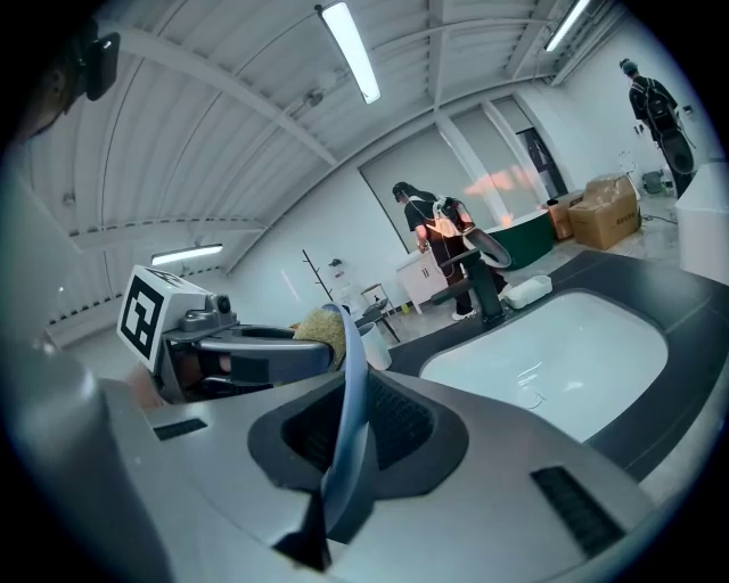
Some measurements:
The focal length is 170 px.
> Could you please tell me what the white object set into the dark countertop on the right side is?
It is a white sink basin.
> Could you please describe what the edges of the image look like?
Dark, with rounded fisheye corners.
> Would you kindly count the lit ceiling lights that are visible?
There are three lit ceiling lights visible.
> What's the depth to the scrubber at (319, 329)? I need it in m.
0.14 meters
